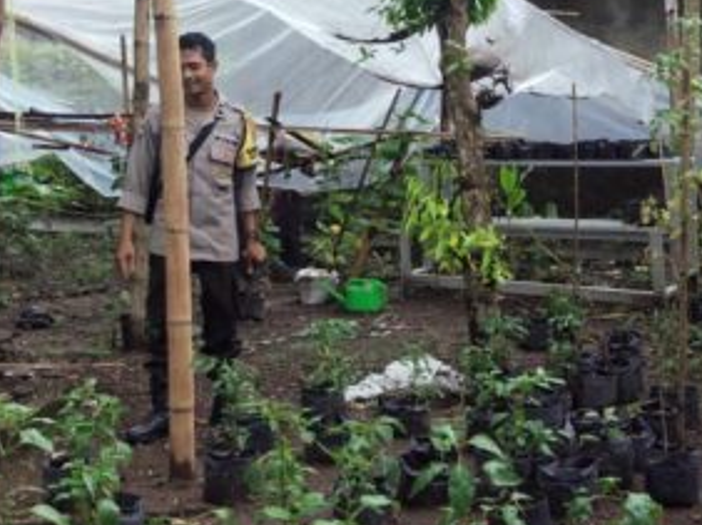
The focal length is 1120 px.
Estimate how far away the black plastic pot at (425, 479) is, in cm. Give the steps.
Endpoints: (423, 441), (423, 507)
Real size: about 27.0 cm
Apparent size = 507 - 441 = 66 px
Depth = focal length * real size / apparent size = 1120 * 27.0 / 66 = 458.2 cm
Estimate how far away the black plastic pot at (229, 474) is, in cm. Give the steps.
Endpoints: (226, 449), (226, 506)
Real size: about 22.9 cm
Apparent size = 506 - 449 = 57 px
Depth = focal length * real size / apparent size = 1120 * 22.9 / 57 = 450.0 cm
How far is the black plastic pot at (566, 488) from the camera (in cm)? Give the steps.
Endpoints: (543, 496), (596, 468)
Real size: about 22.8 cm
Apparent size = sqrt((596 - 543)^2 + (496 - 468)^2) = 60 px
Depth = focal length * real size / apparent size = 1120 * 22.8 / 60 = 425.6 cm
